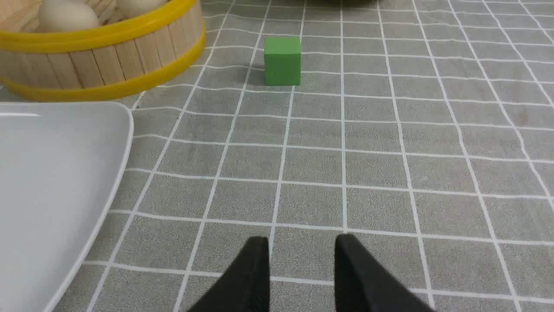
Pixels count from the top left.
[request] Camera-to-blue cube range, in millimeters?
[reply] Not found
